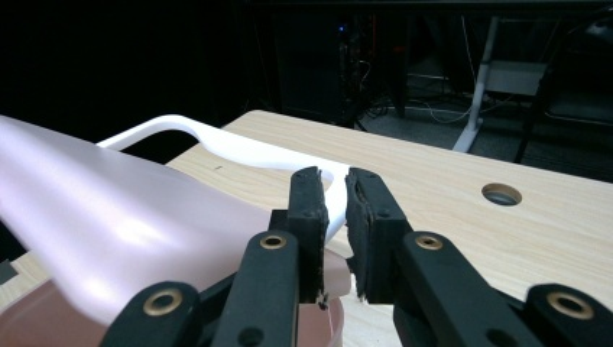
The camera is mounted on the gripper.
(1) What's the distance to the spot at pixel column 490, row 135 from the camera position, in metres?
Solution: 1.65 metres
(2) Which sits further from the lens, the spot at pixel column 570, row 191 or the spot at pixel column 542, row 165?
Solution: the spot at pixel column 542, row 165
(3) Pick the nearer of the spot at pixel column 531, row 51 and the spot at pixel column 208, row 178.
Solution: the spot at pixel column 208, row 178
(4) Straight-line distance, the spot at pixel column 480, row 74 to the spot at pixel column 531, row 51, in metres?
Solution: 0.26 metres
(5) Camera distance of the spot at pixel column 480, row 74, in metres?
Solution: 1.49 metres
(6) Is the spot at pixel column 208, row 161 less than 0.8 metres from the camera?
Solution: yes
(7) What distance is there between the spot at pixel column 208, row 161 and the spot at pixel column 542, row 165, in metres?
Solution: 1.50 metres
